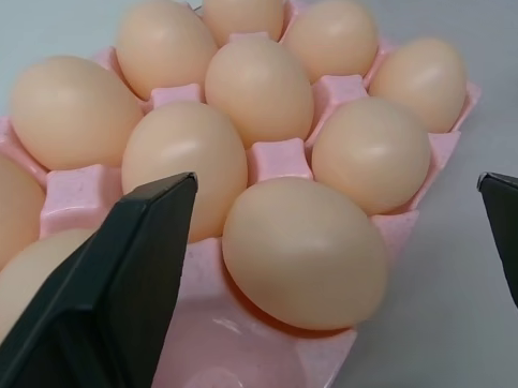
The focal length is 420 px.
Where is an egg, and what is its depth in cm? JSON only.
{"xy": [304, 253], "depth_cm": 10.3}
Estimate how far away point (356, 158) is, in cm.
12.7
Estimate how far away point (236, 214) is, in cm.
11.7
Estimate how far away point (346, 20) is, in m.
0.175
